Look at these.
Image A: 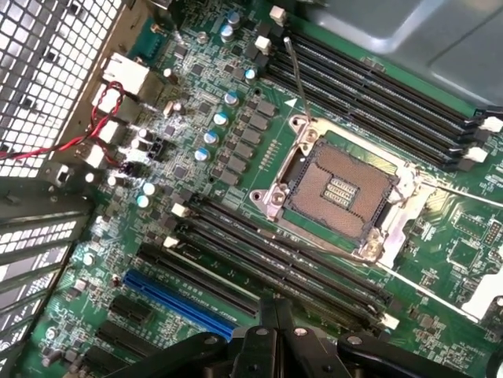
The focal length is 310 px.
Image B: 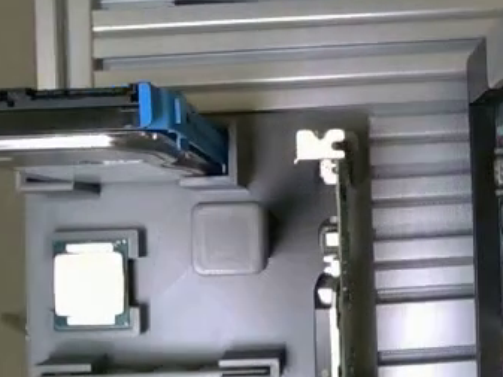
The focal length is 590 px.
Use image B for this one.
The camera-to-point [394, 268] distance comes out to 37 centimetres.
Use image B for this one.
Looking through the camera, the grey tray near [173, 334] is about 37 centimetres away.
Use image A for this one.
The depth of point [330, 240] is 21 centimetres.
